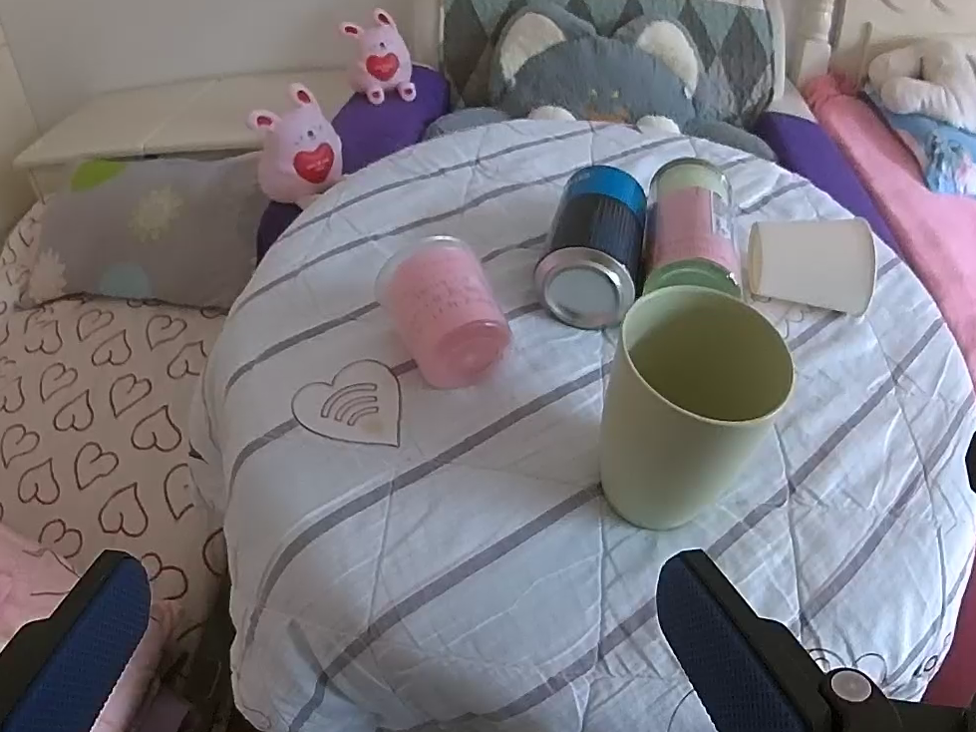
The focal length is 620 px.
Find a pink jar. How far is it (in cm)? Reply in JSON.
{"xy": [449, 312], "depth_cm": 32.8}
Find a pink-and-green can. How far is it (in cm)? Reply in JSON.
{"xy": [693, 237], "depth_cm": 34.2}
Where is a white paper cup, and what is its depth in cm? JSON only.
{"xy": [813, 272], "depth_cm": 34.5}
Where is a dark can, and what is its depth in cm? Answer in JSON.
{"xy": [598, 262], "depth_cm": 34.5}
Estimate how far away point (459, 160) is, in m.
0.54
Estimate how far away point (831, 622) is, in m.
0.23
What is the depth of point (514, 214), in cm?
47.0
